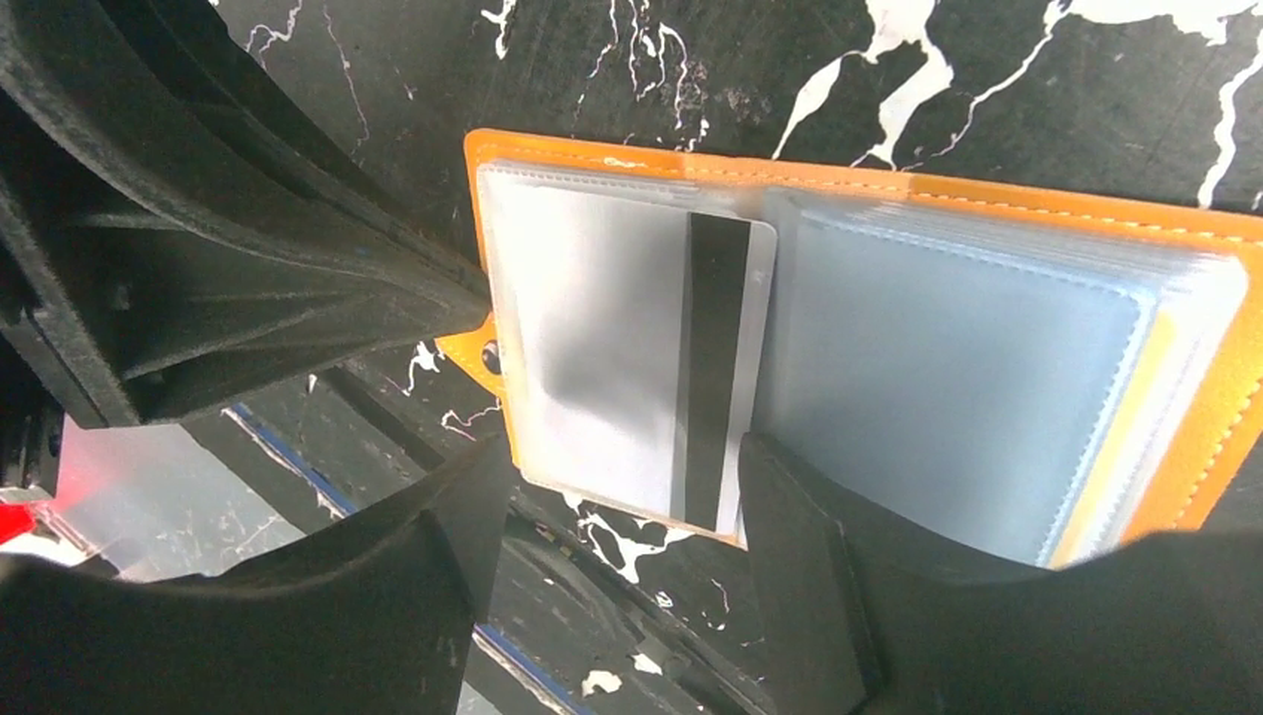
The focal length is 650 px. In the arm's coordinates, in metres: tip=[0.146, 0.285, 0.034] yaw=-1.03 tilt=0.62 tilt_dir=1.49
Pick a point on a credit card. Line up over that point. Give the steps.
Credit card: at (596, 343)
Spot straight below the gripper: (649, 419)
Gap right in the picture ≈ -0.013 m
Gap up in the picture ≈ 0.019 m
Picture right, in the arm's axes = (cos(yaw), sin(yaw)) = (cos(-1.03), sin(-1.03)) = (0.515, -0.857)
Picture up, in the arm's axes = (-sin(yaw), cos(yaw)) = (0.857, 0.515)
Move = gap right · picture right + gap up · picture up = -0.013 · (0.515, -0.857) + 0.019 · (0.857, 0.515) = (0.010, 0.021) m
Goal = tip + move = (0.146, 0.285) + (0.010, 0.021) = (0.156, 0.306) m
Distance to move = √(0.010² + 0.021²) = 0.023 m
Lined up before moving (within 0.02 m)? 0.023 ≥ 0.02, so no
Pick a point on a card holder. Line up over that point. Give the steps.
Card holder: at (1029, 209)
Spot straight below the gripper: (649, 419)
Gap right in the picture ≈ 0.067 m
Gap up in the picture ≈ 0.060 m
Picture right, in the arm's axes = (cos(yaw), sin(yaw)) = (cos(-1.03), sin(-1.03)) = (0.515, -0.857)
Picture up, in the arm's axes = (-sin(yaw), cos(yaw)) = (0.857, 0.515)
Move = gap right · picture right + gap up · picture up = 0.067 · (0.515, -0.857) + 0.060 · (0.857, 0.515) = (0.086, -0.027) m
Goal = tip + move = (0.146, 0.285) + (0.086, -0.027) = (0.232, 0.258) m
Distance to move = √(0.086² + (-0.027)²) = 0.090 m
Lined up before moving (within 0.02 m)? 0.090 ≥ 0.02, so no
